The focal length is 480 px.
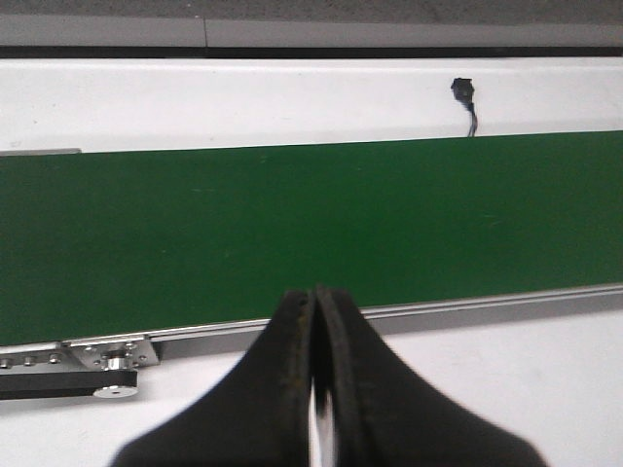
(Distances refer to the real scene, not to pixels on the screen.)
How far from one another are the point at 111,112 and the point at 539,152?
41.0 centimetres

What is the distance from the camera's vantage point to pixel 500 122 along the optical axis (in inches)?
21.21

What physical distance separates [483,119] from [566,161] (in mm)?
133

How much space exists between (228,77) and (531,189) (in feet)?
1.081

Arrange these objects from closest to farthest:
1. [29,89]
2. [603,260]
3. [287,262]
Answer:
1. [287,262]
2. [603,260]
3. [29,89]

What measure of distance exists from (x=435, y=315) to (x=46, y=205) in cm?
32.0

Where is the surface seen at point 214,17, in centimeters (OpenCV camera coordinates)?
(-10.1, -20.2, 49.7)

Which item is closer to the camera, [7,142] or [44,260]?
[44,260]

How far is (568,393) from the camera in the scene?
1.280 feet

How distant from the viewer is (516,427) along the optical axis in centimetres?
37.2

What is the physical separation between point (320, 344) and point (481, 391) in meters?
0.327

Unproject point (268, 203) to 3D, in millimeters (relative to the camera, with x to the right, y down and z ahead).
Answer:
(-34, -6, 370)

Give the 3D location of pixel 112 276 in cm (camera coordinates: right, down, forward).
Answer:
(-13.6, 4.4, 32.6)

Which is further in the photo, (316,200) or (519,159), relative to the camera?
(519,159)

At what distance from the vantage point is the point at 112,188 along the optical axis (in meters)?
0.362

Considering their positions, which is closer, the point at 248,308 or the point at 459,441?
the point at 459,441

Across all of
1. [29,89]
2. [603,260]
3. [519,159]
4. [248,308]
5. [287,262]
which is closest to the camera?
[248,308]

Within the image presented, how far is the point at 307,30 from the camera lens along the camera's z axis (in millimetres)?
528

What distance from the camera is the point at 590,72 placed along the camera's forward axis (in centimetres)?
60.1

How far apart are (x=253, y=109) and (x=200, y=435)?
470mm

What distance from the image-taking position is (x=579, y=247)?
38.0 centimetres

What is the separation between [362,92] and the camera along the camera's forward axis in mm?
539

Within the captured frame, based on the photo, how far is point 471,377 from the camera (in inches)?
15.29
